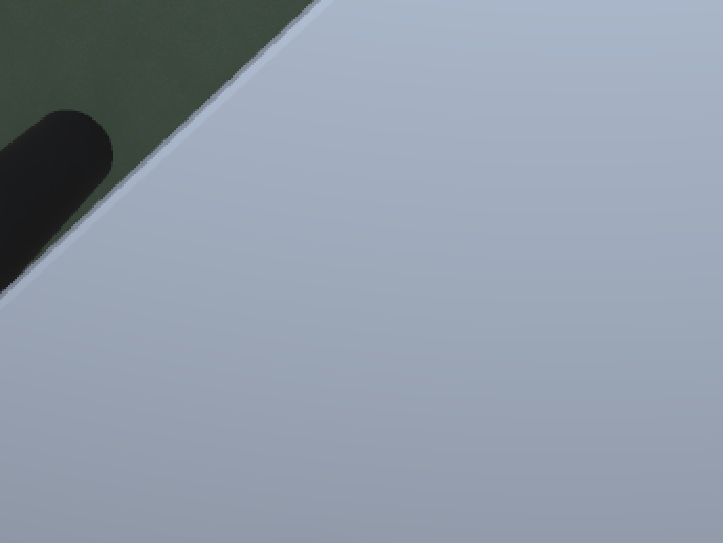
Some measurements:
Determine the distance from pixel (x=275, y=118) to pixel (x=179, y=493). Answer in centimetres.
11.7 centimetres
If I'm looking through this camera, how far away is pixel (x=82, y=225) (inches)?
11.6 inches
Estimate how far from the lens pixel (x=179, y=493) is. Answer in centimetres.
32.1 centimetres
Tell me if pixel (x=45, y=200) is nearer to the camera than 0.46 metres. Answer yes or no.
no
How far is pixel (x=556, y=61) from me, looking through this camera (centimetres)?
27.2 centimetres
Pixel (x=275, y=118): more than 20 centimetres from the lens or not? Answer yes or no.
yes
